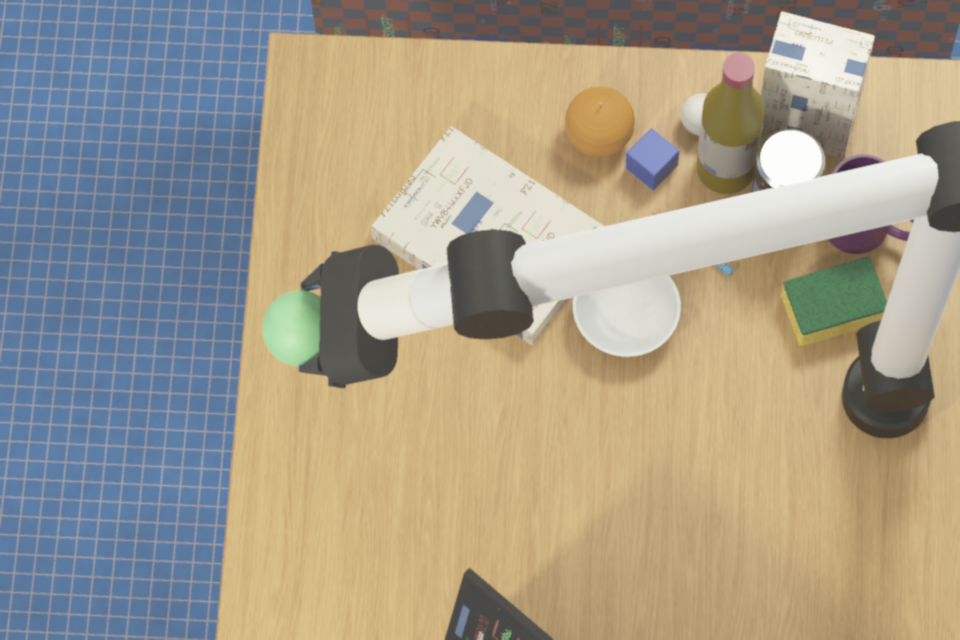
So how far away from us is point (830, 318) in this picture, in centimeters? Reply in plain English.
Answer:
Its depth is about 302 centimetres.
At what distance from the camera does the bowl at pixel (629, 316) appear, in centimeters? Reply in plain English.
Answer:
I'd say 306 centimetres.
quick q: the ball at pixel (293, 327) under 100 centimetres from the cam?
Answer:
no
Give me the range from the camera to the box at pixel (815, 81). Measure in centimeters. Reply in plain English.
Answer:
It's 298 centimetres away.
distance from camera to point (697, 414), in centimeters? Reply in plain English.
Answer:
Its depth is about 302 centimetres.
